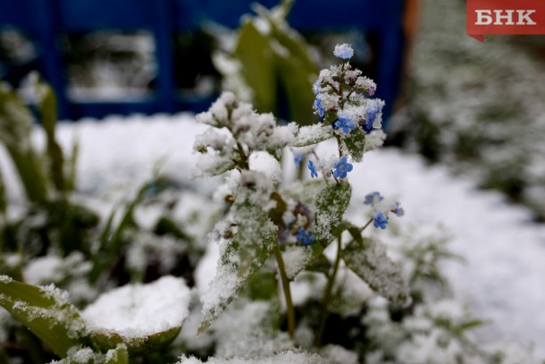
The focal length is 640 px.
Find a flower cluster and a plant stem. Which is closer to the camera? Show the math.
Flower cluster: pixel (347, 114), depth ≈ 23.9 cm
Plant stem: pixel (328, 295), depth ≈ 30.5 cm
Depths: 23.9 < 30.5
Answer: flower cluster
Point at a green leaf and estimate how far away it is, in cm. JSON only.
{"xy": [49, 129], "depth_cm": 42.1}
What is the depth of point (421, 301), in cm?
38.4
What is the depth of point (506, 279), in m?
0.430
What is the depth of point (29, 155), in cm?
45.5
